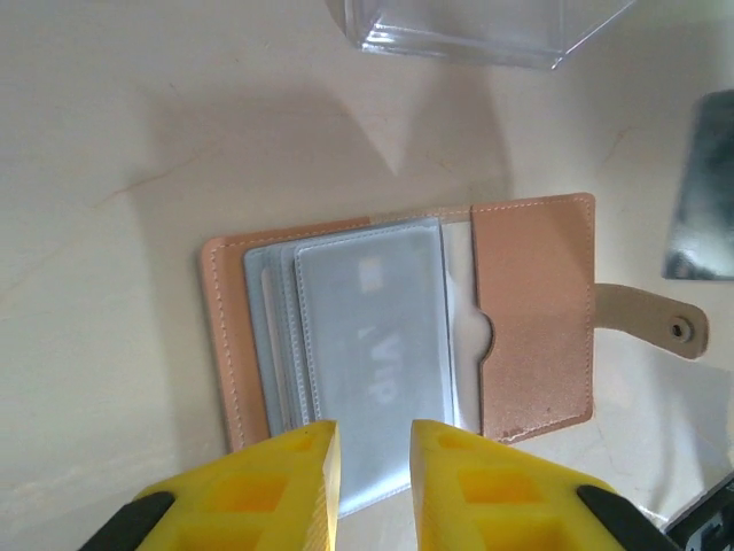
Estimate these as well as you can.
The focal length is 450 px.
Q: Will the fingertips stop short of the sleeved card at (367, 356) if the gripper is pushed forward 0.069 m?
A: No.
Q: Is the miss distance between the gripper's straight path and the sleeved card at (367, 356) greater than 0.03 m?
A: No.
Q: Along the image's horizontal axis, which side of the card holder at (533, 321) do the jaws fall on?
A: Left.
